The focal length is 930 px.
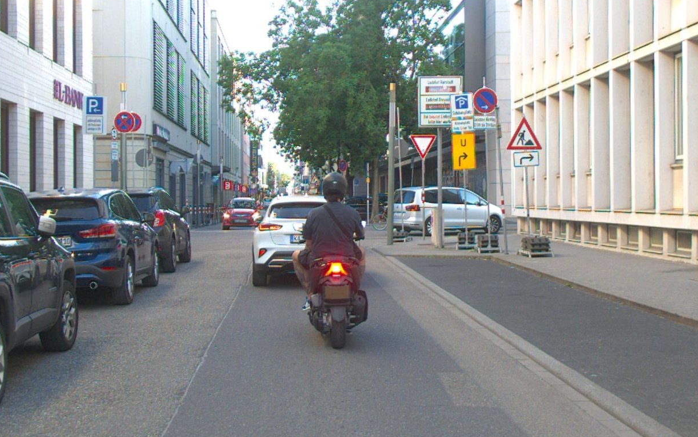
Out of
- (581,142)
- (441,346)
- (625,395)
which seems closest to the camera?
(625,395)

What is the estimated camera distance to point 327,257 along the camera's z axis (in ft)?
31.5

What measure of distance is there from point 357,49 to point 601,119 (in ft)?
74.7

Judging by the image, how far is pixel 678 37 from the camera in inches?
669

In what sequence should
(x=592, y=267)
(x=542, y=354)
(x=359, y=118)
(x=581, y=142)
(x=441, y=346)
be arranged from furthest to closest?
(x=359, y=118) > (x=581, y=142) > (x=592, y=267) > (x=441, y=346) > (x=542, y=354)

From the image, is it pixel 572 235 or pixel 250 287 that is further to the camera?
pixel 572 235

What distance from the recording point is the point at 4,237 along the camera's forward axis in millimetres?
7267

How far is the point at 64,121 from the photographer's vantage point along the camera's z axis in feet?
89.9

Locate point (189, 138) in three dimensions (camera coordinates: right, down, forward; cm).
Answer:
(-1049, -499, 6110)

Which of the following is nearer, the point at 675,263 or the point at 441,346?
the point at 441,346

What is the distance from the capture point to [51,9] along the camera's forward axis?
84.5ft

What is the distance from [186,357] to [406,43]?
3475cm

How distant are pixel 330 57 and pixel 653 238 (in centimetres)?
2393

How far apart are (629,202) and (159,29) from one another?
1264 inches

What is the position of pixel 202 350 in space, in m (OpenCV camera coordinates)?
(-1.45, 1.24, 9.19)

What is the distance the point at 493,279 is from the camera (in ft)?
55.2

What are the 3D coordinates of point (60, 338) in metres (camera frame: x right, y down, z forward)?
(-2.79, 1.11, 9.02)

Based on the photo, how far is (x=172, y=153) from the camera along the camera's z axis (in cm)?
5164

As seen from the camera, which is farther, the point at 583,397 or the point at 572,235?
the point at 572,235

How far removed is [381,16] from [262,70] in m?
7.39

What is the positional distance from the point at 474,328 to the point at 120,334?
163 inches

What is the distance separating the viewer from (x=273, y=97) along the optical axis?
51.5 metres

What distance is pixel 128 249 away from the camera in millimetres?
12855
